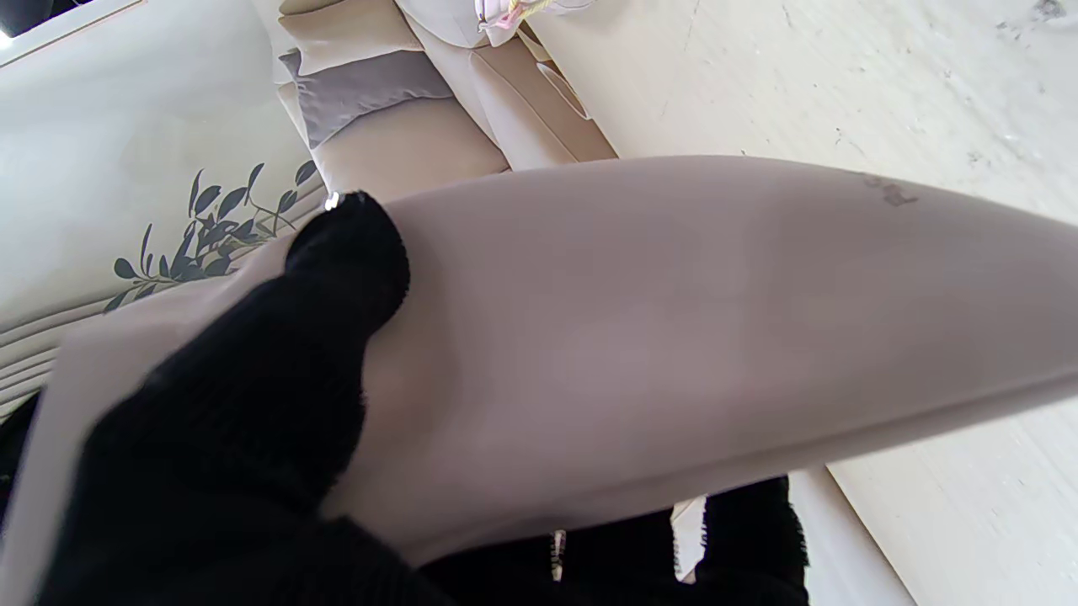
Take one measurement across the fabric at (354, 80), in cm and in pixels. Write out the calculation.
Physical span ~ 18.8 cm
Edges: (299, 101), (426, 54)
Span in pixels = sqrt((426 - 299)**2 + (101 - 54)**2) = 135 px
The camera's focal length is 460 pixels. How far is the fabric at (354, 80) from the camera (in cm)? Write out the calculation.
Distance from the camera = focal length * physical span / span in pixels = 460 * 18.8 / 135 = 64.1 cm
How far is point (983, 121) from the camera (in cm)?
15.9
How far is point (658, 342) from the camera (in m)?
0.095
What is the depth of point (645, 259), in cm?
10.5
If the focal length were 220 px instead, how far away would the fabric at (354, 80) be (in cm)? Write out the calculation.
Distance from the camera = focal length * physical span / span in pixels = 220 * 18.8 / 135 = 30.6 cm
